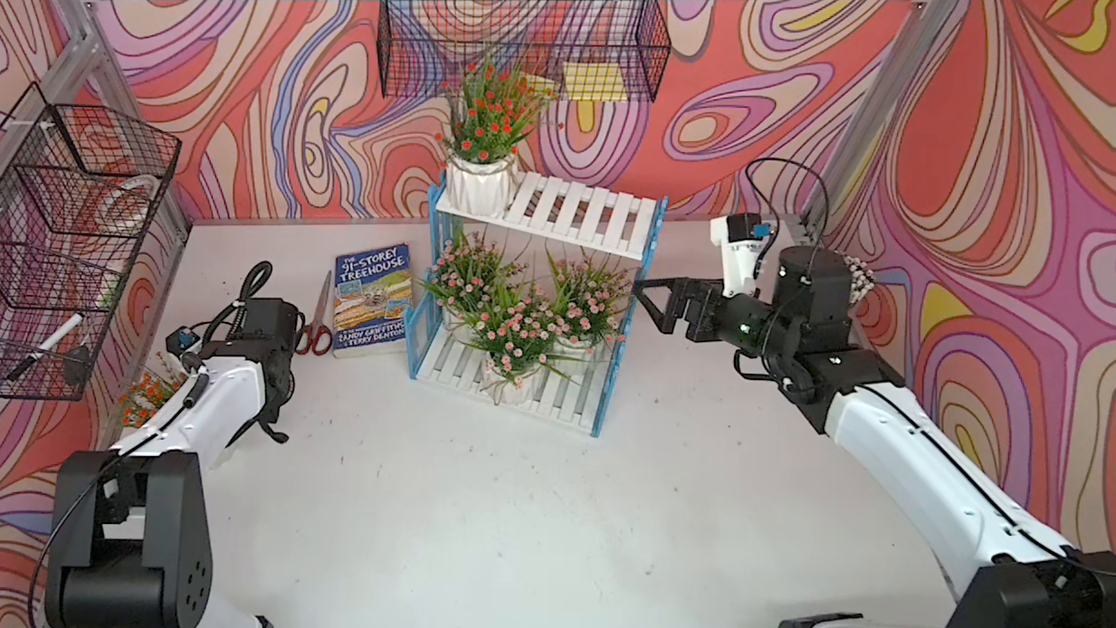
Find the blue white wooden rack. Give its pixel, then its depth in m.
(527, 309), 0.882 m
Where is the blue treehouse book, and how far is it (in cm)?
(374, 310), 106.7 cm
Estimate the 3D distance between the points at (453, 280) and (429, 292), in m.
0.04
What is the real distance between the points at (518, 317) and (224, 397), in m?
0.41
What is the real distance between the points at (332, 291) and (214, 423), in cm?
56.4
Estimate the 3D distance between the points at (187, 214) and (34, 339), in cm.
52.8
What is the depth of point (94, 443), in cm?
98.6
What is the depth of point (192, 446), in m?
0.51
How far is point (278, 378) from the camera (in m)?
0.69
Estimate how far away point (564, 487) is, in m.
0.91
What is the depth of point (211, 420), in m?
0.55
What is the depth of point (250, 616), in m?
0.64
